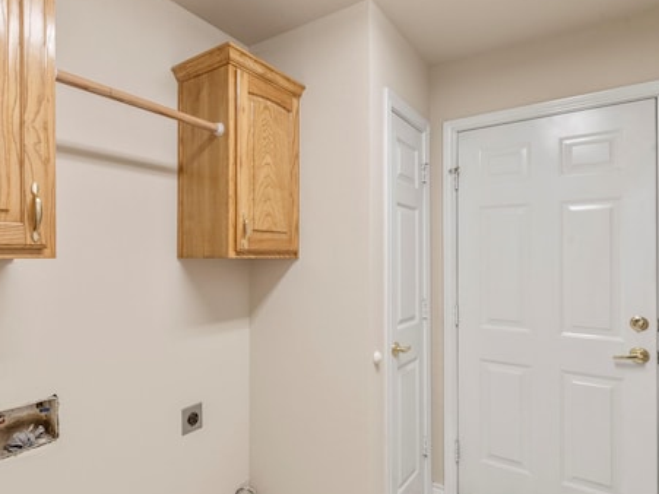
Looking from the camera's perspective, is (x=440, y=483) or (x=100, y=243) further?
(x=440, y=483)

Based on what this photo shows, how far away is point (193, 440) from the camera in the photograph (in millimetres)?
1855

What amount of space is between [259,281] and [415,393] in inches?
39.8

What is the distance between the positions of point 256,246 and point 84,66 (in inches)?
35.3

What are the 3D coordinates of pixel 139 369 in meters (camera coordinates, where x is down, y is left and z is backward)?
(0.48, 0.75, -1.63)

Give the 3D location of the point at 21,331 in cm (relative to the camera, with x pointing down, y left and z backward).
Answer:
(26, 97, -128)

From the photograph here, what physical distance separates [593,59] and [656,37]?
8.8 inches

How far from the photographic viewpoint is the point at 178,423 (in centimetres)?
179

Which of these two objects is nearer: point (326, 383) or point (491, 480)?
point (326, 383)

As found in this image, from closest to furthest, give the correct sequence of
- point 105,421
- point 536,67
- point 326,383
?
point 105,421 < point 326,383 < point 536,67

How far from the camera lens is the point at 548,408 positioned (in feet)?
7.45

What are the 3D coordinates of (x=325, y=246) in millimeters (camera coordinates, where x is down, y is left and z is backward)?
(-1, 27, -1985)

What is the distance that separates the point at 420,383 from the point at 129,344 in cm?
152

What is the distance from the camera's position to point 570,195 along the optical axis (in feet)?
7.34

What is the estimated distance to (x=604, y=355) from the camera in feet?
7.10

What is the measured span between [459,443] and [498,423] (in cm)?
25

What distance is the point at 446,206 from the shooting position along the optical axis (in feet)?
8.23

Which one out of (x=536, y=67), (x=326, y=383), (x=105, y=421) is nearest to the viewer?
(x=105, y=421)

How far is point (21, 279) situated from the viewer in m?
1.28

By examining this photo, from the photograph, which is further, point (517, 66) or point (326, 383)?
point (517, 66)

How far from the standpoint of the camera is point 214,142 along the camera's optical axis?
1736mm

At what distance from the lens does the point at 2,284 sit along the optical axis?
1234 millimetres

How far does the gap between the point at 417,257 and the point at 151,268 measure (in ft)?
4.45
